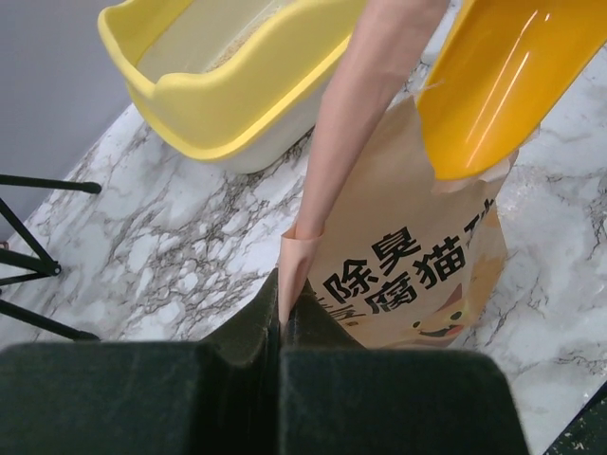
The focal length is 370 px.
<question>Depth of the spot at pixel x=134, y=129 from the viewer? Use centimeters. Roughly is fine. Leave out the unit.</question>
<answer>60</answer>
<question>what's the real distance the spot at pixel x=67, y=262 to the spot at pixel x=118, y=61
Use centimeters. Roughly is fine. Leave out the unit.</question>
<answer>31</answer>
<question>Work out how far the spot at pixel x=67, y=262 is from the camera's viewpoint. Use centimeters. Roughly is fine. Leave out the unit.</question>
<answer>55</answer>
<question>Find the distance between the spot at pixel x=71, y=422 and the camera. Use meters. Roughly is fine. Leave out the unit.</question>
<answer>0.03</answer>
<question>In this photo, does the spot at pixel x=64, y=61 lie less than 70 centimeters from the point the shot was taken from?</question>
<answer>yes</answer>
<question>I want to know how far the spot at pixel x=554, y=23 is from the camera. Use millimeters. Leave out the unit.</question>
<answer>158</answer>
